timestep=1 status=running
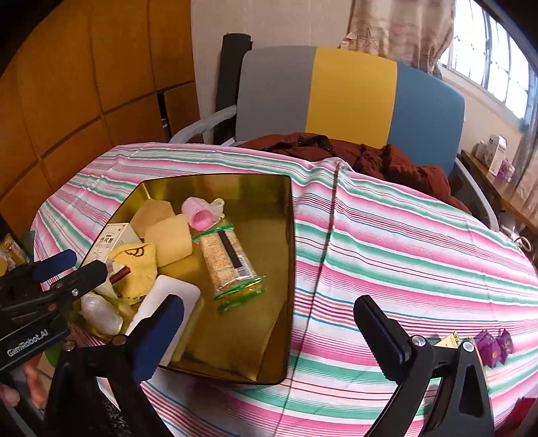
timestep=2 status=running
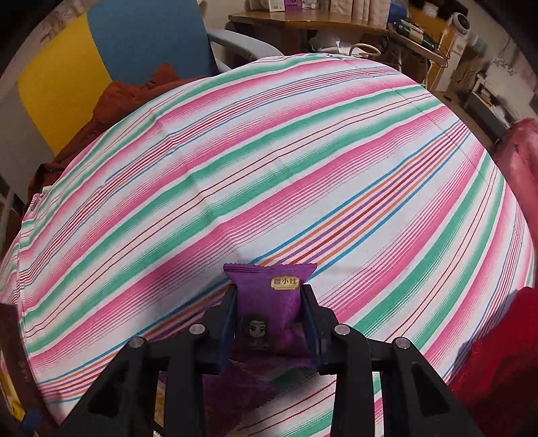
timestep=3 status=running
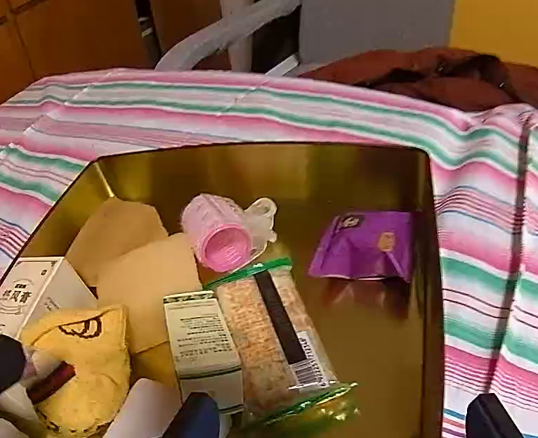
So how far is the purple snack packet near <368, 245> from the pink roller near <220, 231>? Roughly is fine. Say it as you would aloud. Eighty-nine millimetres.
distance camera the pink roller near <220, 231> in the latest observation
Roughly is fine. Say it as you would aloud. Two hundred sixty-five millimetres.
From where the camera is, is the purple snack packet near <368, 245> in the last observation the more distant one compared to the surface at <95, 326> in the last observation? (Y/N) Y.
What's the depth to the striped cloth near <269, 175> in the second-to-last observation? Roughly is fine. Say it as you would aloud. One hundred sixty-nine millimetres.
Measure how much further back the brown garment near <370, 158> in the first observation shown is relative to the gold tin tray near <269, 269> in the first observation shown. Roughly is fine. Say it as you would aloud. Four hundred one millimetres.
